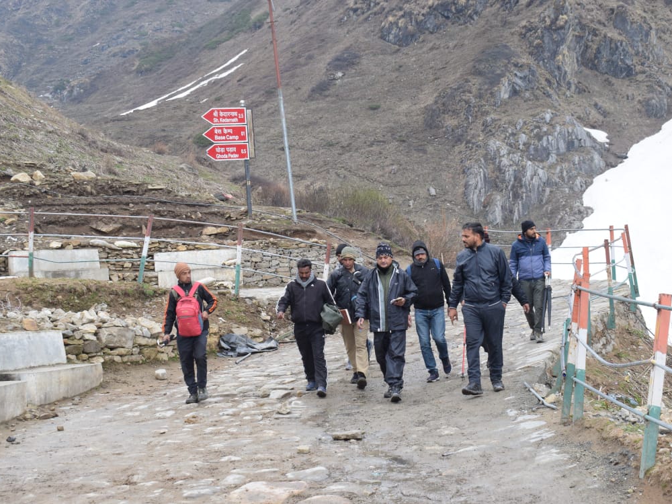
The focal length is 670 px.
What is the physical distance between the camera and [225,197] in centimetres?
2528

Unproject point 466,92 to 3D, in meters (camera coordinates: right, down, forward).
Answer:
(10.63, -13.04, 54.26)

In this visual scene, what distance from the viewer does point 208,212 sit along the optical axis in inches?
801

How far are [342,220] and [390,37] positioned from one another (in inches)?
1856

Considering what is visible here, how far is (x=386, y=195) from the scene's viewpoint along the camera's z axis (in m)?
46.0

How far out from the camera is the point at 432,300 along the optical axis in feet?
25.4

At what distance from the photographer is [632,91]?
58641 millimetres

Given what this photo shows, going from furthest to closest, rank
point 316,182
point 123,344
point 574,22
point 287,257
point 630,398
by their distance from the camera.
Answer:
point 574,22 > point 316,182 > point 287,257 > point 123,344 > point 630,398

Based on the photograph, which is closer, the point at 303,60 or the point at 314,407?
the point at 314,407

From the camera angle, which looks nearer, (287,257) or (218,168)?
(287,257)

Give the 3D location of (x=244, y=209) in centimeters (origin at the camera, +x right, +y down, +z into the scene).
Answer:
(-288, -134, 2100)

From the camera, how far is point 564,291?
15.7m

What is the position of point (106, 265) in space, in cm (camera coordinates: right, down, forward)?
(-521, 31, 1524)

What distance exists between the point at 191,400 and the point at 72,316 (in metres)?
3.20

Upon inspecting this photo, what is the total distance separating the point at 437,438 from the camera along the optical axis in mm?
5596

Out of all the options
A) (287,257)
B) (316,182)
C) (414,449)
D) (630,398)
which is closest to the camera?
(414,449)

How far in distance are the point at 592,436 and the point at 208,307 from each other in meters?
4.66

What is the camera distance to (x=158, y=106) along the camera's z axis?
69.1 meters

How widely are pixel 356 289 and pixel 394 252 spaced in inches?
608

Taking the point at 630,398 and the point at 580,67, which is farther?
the point at 580,67

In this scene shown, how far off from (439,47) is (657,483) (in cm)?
6272

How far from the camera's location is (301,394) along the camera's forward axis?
7.94 m

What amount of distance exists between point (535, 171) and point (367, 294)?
43943 mm
